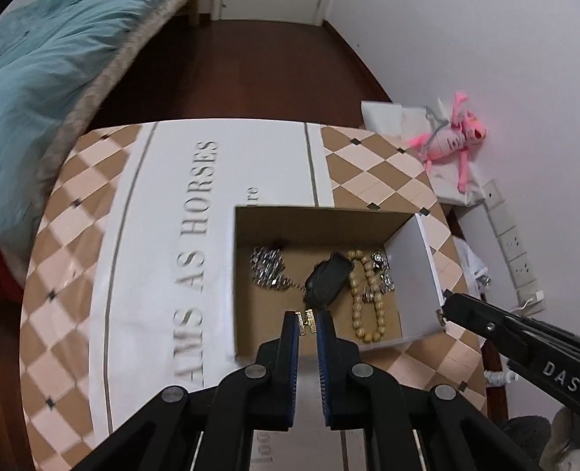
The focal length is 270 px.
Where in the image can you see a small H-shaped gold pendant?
(306, 321)

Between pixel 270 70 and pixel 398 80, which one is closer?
pixel 398 80

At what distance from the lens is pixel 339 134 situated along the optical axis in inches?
15.06

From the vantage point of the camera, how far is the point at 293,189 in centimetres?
31.7

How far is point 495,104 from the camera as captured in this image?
588 millimetres

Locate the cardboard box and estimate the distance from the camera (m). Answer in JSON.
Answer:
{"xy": [417, 275], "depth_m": 0.236}

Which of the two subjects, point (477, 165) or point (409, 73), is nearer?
point (477, 165)

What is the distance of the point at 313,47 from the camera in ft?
5.013

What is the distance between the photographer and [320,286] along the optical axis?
207 mm

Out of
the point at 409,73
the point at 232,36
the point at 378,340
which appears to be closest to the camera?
the point at 378,340

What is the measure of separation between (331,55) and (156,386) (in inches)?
75.77

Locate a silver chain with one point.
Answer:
(267, 268)

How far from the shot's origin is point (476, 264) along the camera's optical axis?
2.135 ft

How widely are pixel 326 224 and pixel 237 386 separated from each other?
19.8 cm

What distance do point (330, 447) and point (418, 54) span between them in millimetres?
1330

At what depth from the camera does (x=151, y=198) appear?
0.280 metres

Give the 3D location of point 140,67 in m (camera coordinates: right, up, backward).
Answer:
(-0.876, 0.982, -1.155)

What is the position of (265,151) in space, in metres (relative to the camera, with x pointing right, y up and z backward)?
(-0.033, 0.111, -0.341)

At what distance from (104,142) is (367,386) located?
425 mm

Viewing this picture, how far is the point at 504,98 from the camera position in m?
0.549
